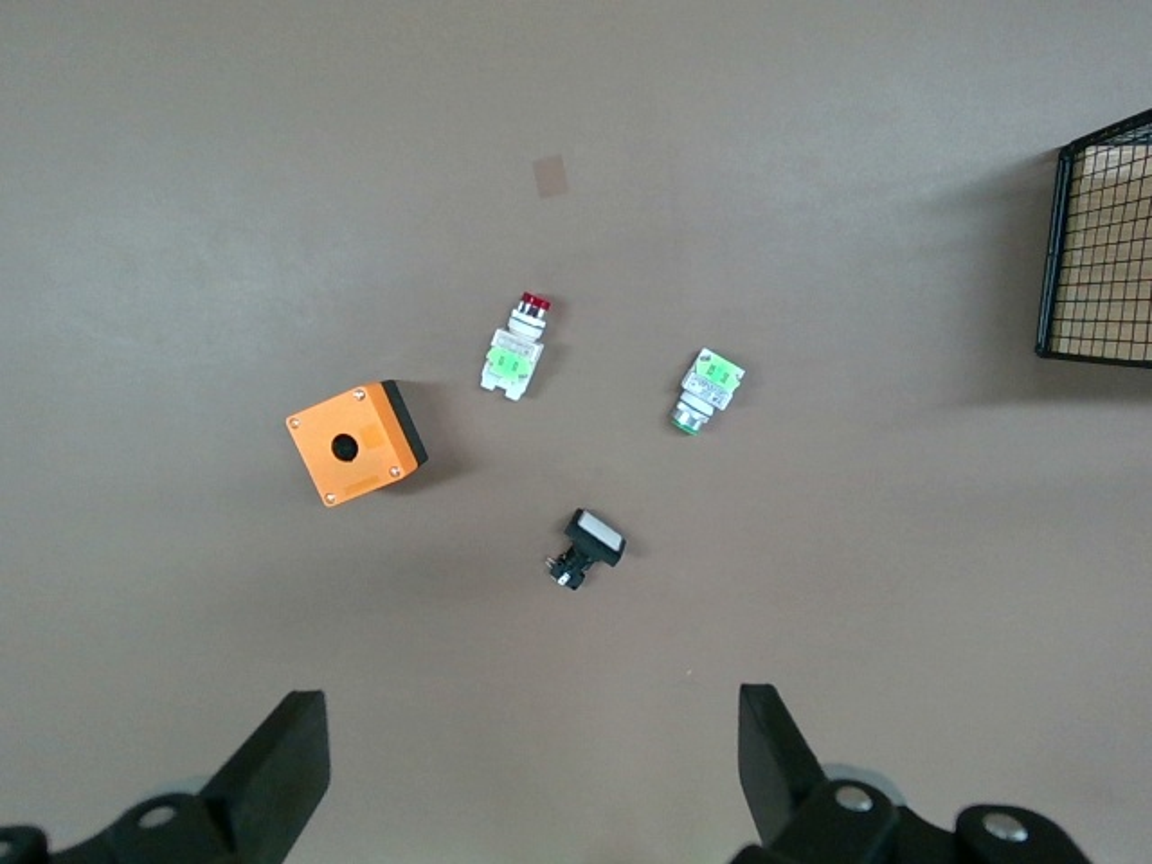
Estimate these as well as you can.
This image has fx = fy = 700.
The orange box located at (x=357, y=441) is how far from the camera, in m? 0.531 m
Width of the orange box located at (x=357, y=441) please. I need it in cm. 8.7 cm
